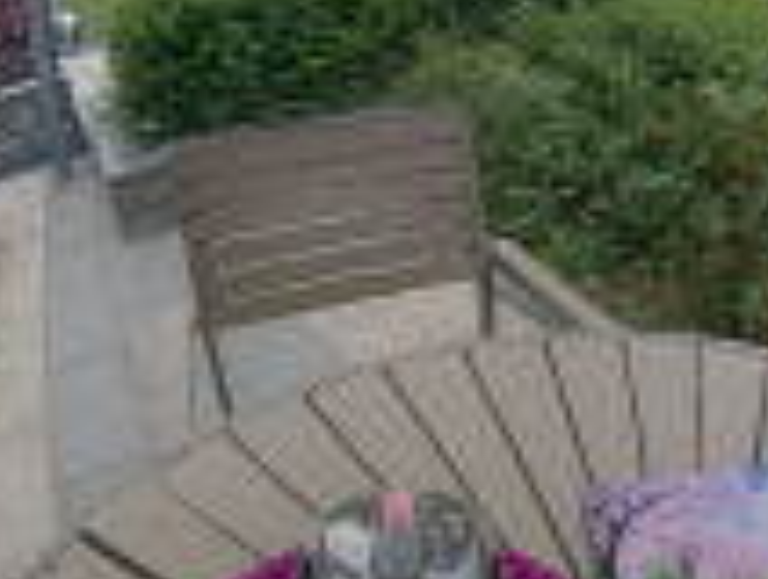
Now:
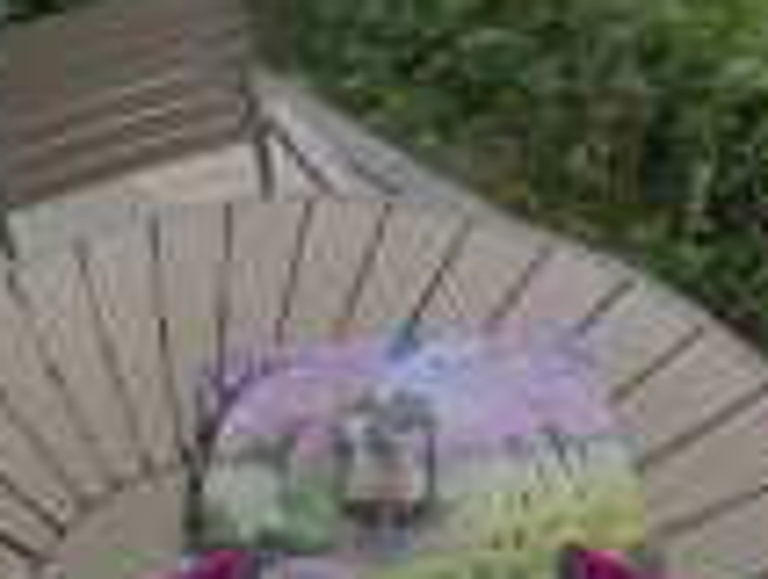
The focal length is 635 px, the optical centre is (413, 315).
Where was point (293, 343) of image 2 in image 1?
[663, 475]
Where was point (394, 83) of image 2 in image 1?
[559, 225]
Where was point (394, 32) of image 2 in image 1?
[559, 173]
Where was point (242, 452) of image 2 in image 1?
out of view
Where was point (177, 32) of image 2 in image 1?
[405, 161]
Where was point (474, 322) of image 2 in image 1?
out of view
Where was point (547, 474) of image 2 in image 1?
out of view
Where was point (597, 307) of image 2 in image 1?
out of view
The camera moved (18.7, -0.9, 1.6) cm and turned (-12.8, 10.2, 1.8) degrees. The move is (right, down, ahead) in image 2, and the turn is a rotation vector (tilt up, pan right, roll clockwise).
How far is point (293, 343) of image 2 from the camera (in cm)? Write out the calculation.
Match in image 1: (663, 475)
Lens distortion: too large to triangulate
Depth by eye ≈ 45.0 cm
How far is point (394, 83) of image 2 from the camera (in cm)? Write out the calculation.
Match in image 1: (559, 225)
Lens distortion: too large to triangulate
Depth by eye ≈ 229.9 cm
